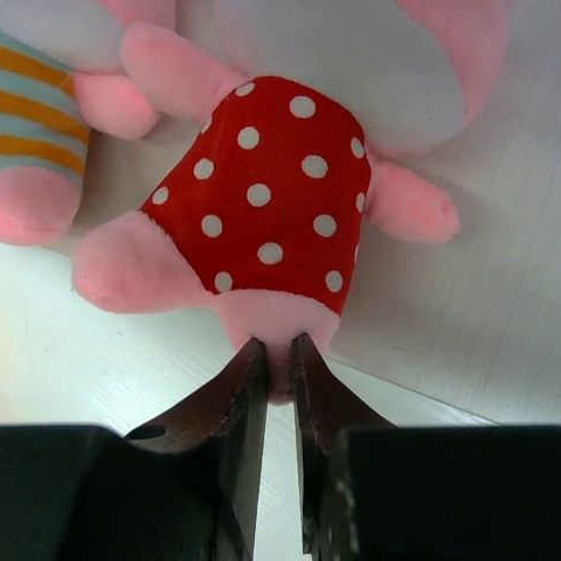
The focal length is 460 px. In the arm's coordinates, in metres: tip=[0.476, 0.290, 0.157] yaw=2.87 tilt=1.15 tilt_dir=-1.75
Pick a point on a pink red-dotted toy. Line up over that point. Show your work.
Pink red-dotted toy: pixel (332, 88)
Where the gripper would land: (280, 343)
Error right in the picture ≈ 0.021 m
Error up in the picture ≈ 0.081 m
Picture right, in the arm's axes = (cos(yaw), sin(yaw)) = (cos(2.87), sin(2.87)) = (-0.963, 0.268)
Picture up, in the arm's axes = (-sin(yaw), cos(yaw)) = (-0.268, -0.963)
Move = error right × picture right + error up × picture up = 0.021 × (-0.963, 0.268) + 0.081 × (-0.268, -0.963) = (-0.042, -0.072) m
Target = tip + move = (0.476, 0.290) + (-0.042, -0.072) = (0.434, 0.218) m
Length of the move = √((-0.042)² + (-0.072)²) = 0.083 m
Lined up before moving (within 0.02 m)? 0.083 ≥ 0.02, so no
